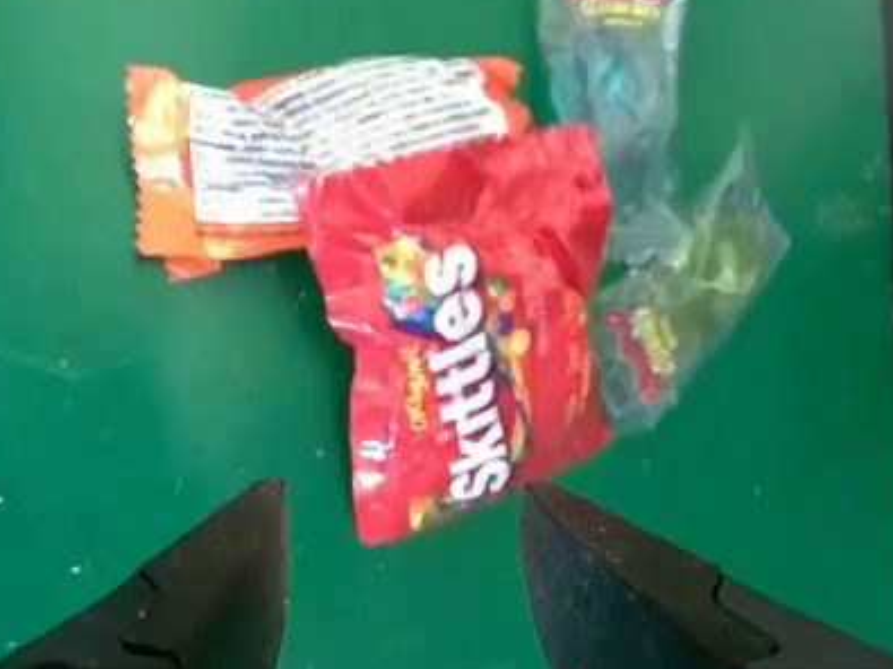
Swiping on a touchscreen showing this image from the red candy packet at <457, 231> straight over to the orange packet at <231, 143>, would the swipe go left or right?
Left
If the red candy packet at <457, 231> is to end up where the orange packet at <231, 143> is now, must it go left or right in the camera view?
Left
